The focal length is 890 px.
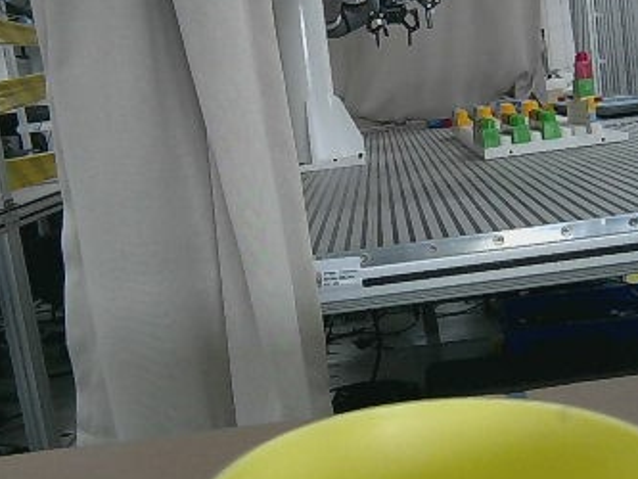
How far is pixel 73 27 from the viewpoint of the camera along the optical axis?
0.80m

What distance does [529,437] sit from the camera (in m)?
0.14

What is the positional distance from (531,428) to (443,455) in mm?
15

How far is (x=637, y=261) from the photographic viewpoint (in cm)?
92.5

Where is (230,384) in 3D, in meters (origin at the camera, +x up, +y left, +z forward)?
(-0.136, 0.082, 0.853)

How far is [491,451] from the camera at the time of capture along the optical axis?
143 mm

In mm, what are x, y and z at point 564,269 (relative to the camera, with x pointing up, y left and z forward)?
(-32, -260, 930)

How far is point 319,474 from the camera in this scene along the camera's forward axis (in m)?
0.14

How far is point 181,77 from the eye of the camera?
81.3cm

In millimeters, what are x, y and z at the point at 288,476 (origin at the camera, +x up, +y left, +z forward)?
(-38, 5, 144)

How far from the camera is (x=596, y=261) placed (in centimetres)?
92.6

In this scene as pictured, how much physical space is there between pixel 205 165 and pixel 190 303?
5.04 inches

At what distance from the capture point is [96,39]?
0.79 meters

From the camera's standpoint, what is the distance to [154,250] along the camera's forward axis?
32.34 inches
